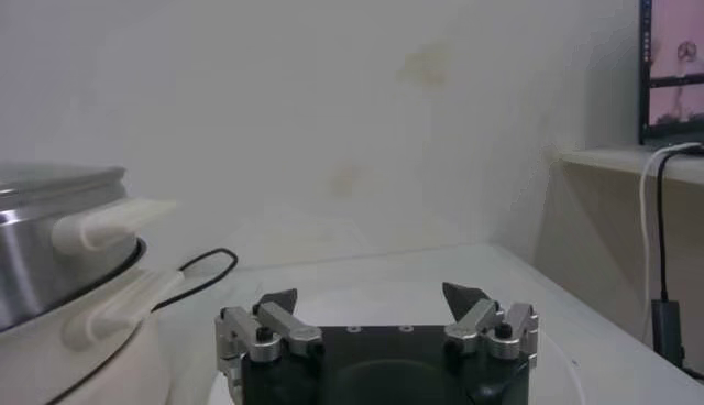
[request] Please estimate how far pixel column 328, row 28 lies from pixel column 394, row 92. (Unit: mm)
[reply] 147 mm
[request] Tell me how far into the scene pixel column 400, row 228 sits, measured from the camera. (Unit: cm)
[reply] 66.3 cm
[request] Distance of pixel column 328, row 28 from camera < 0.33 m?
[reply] no
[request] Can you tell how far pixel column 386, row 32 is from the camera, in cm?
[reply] 58.4 cm
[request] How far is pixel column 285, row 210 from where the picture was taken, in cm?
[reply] 63.8 cm
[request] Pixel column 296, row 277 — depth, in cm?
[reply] 59.9 cm
